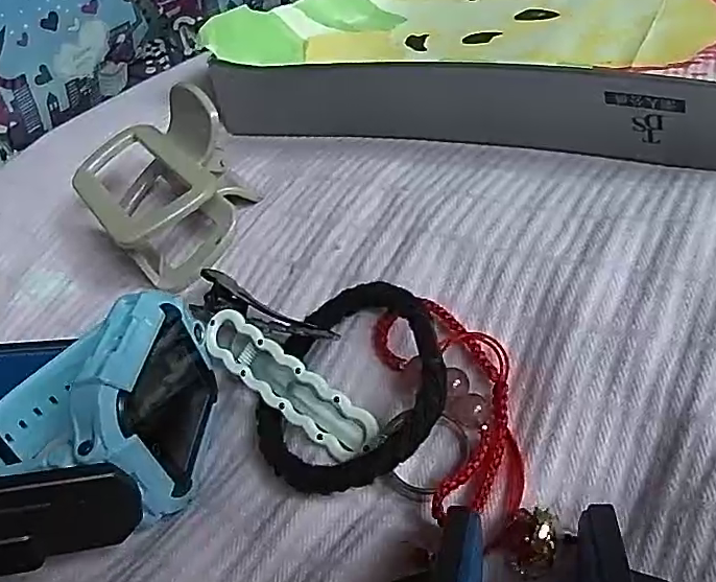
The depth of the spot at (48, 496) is 11.2 cm.
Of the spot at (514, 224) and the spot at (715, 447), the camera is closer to the spot at (715, 447).
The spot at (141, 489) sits 12.7 cm from the camera.
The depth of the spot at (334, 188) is 21.3 cm.
